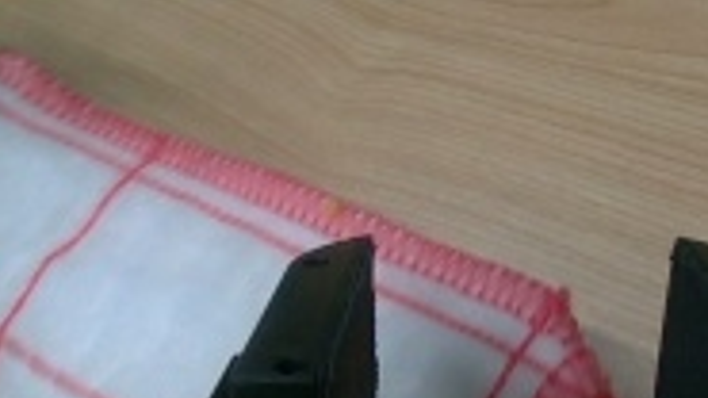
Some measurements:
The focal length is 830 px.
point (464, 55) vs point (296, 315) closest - point (296, 315)
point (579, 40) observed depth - 20.3 cm
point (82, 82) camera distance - 24.7 cm
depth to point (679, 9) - 20.0 cm
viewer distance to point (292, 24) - 23.7 cm
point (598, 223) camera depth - 17.0 cm
